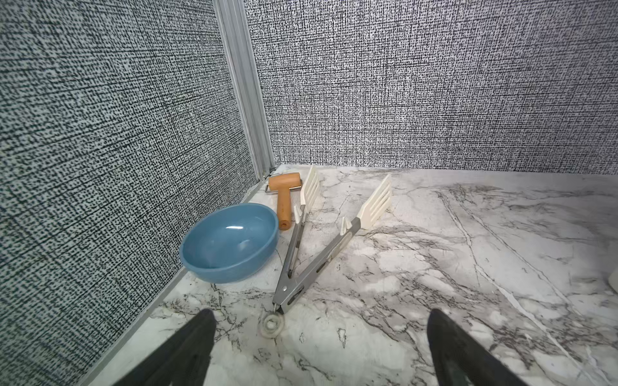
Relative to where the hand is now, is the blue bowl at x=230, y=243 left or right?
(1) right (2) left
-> 2
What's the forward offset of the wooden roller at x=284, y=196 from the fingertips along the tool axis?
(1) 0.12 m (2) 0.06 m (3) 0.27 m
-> 3
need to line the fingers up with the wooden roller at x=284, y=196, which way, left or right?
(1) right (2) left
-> 2
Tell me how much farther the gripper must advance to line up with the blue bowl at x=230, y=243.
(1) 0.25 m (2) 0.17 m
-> 2
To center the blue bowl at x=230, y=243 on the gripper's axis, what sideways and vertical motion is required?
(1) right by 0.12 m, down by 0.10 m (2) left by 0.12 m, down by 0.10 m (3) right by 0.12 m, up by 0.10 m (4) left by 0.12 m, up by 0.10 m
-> 2
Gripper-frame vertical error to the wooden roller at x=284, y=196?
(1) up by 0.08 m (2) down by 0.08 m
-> 2
